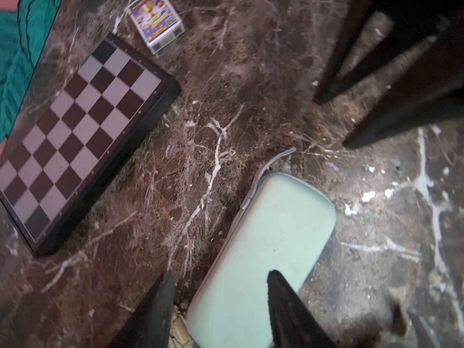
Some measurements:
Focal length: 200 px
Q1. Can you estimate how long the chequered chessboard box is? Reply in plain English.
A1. Looks like 0.280m.

